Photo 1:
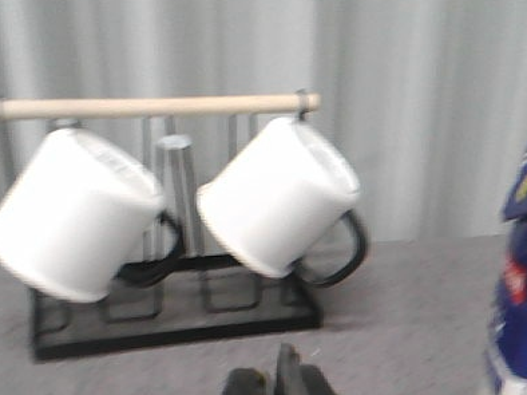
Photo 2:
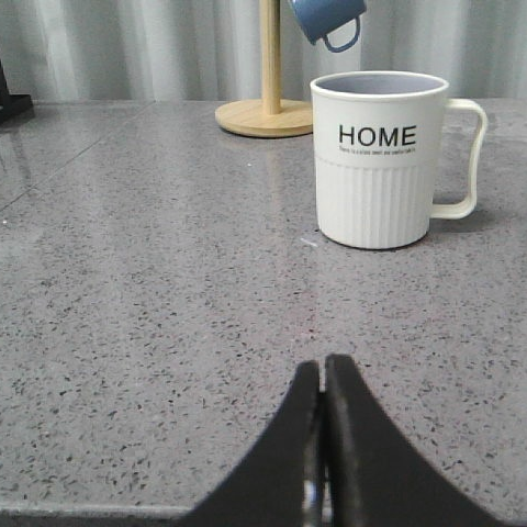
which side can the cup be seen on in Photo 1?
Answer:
left
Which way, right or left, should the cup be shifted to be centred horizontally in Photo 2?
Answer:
left
